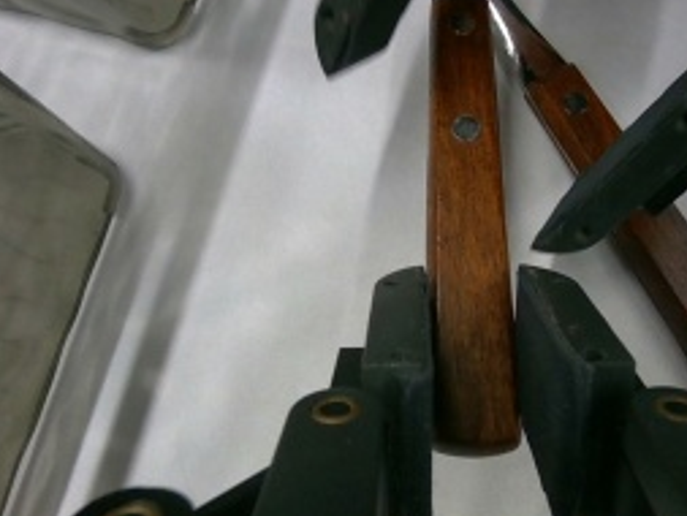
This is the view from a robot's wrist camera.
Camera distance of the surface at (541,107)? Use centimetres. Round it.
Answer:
I'd estimate 14cm.
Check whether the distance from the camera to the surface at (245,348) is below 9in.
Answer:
Yes
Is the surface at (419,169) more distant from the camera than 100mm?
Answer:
Yes
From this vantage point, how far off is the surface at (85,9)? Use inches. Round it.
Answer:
Depth: 6in.
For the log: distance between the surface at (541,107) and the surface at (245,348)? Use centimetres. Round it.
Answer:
Straight line: 9cm.
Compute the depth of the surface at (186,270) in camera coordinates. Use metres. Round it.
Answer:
Roughly 0.15m from the viewpoint.
